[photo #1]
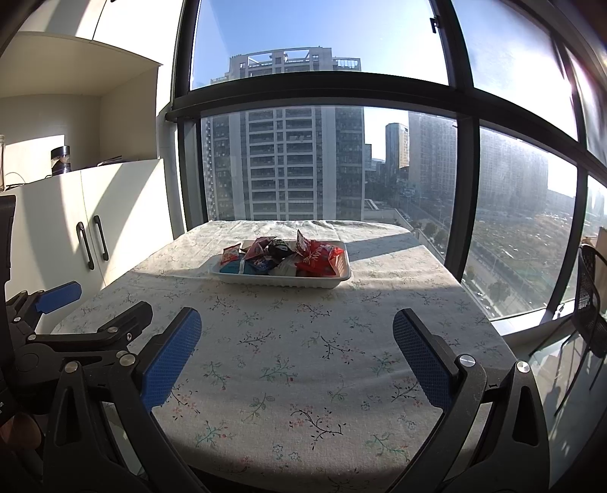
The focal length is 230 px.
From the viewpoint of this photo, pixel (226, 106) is 733 mm away.
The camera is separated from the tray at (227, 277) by 443 mm.
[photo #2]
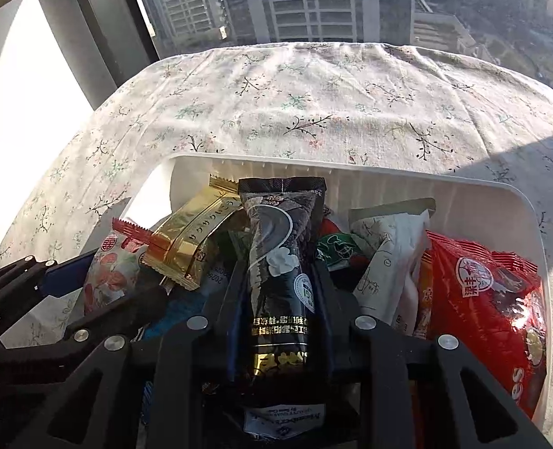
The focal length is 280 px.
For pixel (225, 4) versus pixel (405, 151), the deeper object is pixel (225, 4).
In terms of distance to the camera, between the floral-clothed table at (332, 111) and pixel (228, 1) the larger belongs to pixel (228, 1).
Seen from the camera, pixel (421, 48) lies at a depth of 300 mm.
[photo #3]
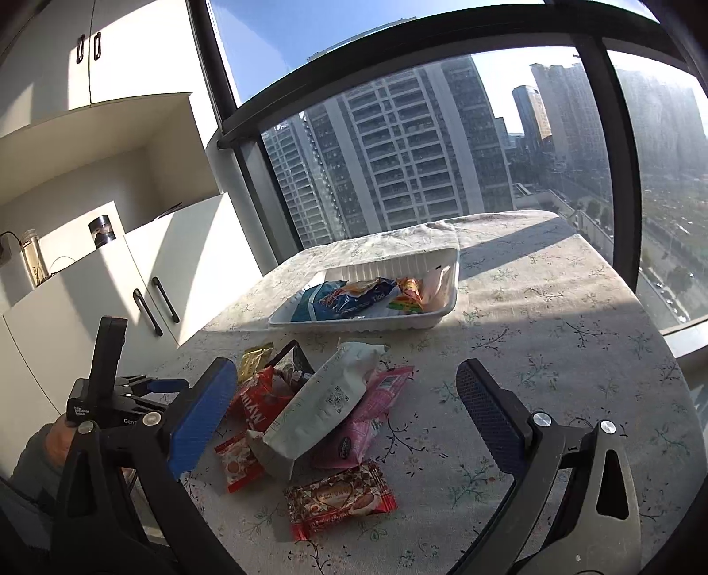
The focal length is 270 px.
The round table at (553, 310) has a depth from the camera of 246 mm.
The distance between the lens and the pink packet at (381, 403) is 211 mm.
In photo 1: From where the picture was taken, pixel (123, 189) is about 569 mm away.
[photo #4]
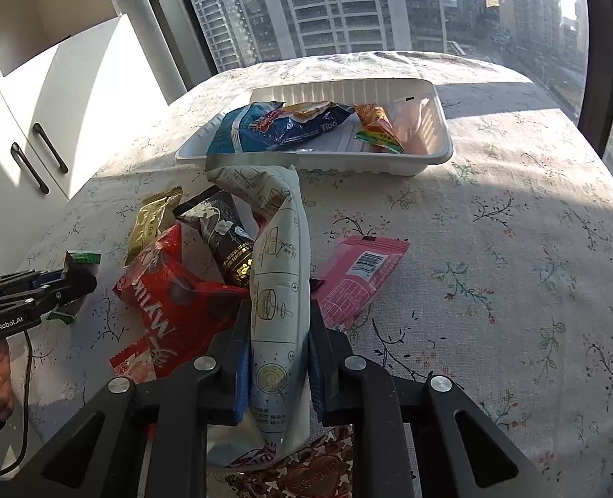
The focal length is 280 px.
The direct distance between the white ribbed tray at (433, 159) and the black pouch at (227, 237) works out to 155 mm.
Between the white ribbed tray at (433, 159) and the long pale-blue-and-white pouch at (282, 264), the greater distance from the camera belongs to the white ribbed tray.
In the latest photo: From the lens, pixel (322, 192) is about 232 mm away.
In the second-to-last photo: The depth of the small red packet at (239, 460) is 191 mm.
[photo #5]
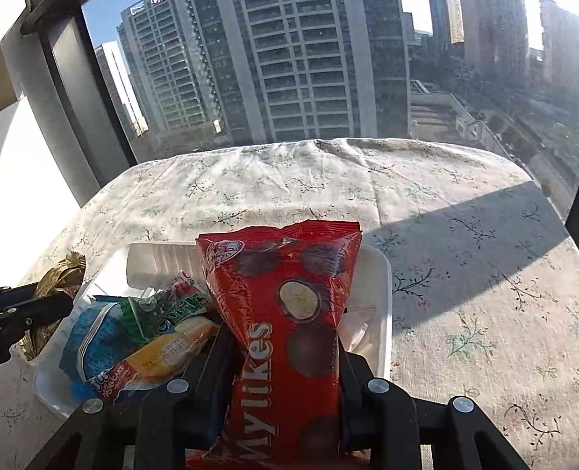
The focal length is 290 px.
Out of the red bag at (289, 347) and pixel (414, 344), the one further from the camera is pixel (414, 344).
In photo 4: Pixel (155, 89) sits 588 mm from the camera.
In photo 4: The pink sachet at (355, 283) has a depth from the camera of 148 mm.
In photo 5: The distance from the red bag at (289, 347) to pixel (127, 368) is 129 mm.
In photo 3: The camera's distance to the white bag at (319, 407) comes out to 193 mm.
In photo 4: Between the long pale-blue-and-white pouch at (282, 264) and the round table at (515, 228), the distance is 183 mm.
